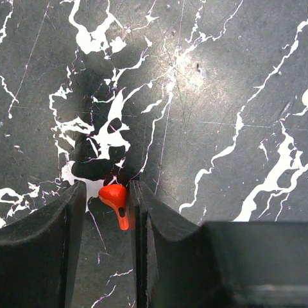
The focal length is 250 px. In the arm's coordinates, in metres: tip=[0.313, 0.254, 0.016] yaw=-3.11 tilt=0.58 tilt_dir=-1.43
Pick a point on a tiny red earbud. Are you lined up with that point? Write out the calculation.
Tiny red earbud: pixel (115, 200)
Where the gripper would land: (107, 184)
Gap right in the image ~ 0.006 m
Gap up in the image ~ -0.008 m
Image right, in the arm's axes = (cos(yaw), sin(yaw)) = (cos(-3.11), sin(-3.11)) = (-1.000, -0.032)
Image up, in the arm's axes = (-sin(yaw), cos(yaw)) = (0.032, -1.000)
Move = gap right * image right + gap up * image up = 0.006 * (-1.000, -0.032) + (-0.008) * (0.032, -1.000) = (-0.006, 0.008) m
Target = tip + move = (0.313, 0.254) + (-0.006, 0.008) = (0.307, 0.262) m
Distance to move = sqrt((-0.006)**2 + 0.008**2) = 0.010 m
Lined up (within 0.02 m)? 0.010 < 0.02, so yes
